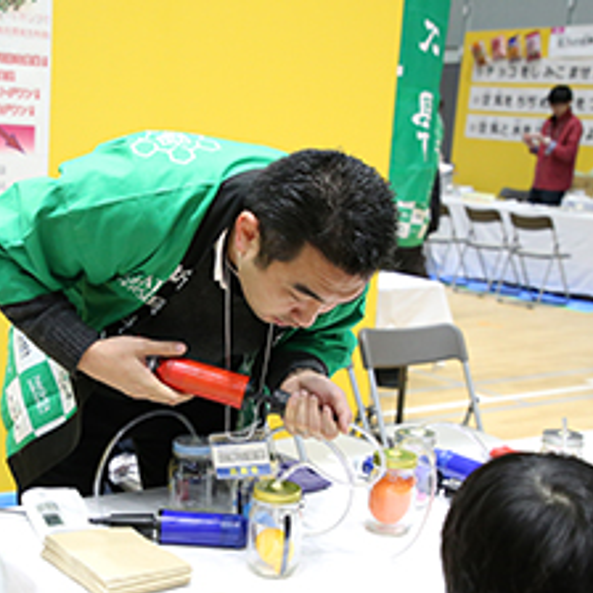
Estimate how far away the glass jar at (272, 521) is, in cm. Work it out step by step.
Endpoints: (277, 477), (270, 577)
Physical size ~ 15.8 cm
Size in pixels = sqrt((277 - 270)**2 + (577 - 477)**2) = 100 px
Focal length ~ 940 px
Depth = focal length * physical size / size in pixels = 940 * 15.8 / 100 = 148.5 cm
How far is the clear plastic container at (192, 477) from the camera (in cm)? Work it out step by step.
Endpoints: (193, 435), (191, 509)
Physical size ~ 13.6 cm
Size in pixels = sqrt((193 - 191)**2 + (509 - 435)**2) = 74 px
Depth = focal length * physical size / size in pixels = 940 * 13.6 / 74 = 172.8 cm
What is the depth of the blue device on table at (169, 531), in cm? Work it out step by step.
Endpoints: (91, 522), (248, 531)
Physical size ~ 26.5 cm
Size in pixels = sqrt((248 - 91)**2 + (531 - 522)**2) = 157 px
Depth = focal length * physical size / size in pixels = 940 * 26.5 / 157 = 158.7 cm
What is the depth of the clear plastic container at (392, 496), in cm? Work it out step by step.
Endpoints: (402, 448), (382, 533)
Physical size ~ 15.5 cm
Size in pixels = sqrt((402 - 382)**2 + (533 - 448)**2) = 87 px
Depth = focal length * physical size / size in pixels = 940 * 15.5 / 87 = 167.5 cm
